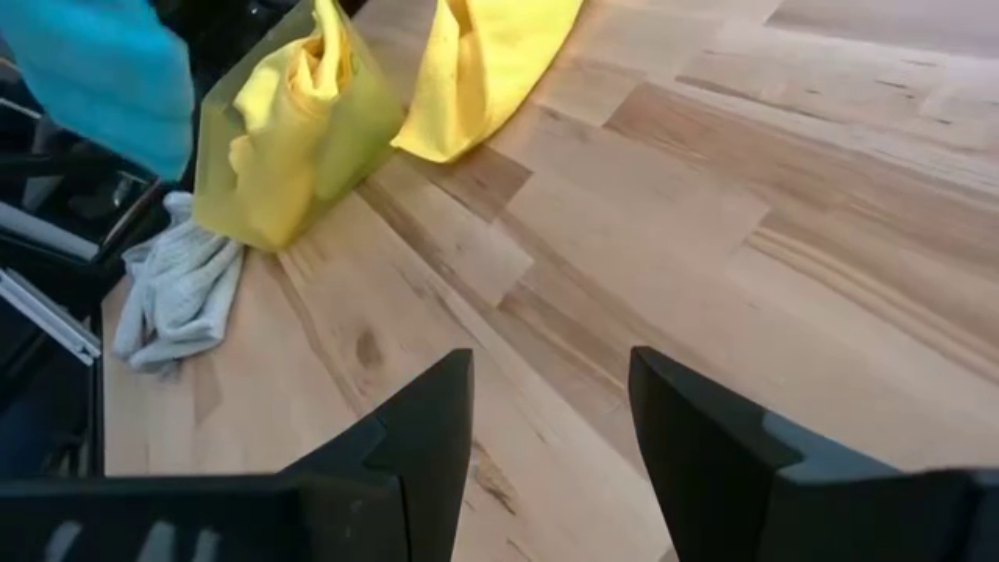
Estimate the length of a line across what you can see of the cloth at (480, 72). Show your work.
Actual size ~ 8.2 cm
Edges: (424, 55), (531, 88)
Size in the image = sqrt((531 - 424)**2 + (88 - 55)**2) = 112 px
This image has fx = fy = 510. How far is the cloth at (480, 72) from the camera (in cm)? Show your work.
Depth = focal length * actual size / size in the image = 510 * 8.2 / 112 = 37.3 cm
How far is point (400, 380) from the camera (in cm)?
29.8
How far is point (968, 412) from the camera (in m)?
0.160
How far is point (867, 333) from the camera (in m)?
0.185
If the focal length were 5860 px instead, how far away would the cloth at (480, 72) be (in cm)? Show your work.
Depth = focal length * actual size / size in the image = 5860 * 8.2 / 112 = 429.0 cm
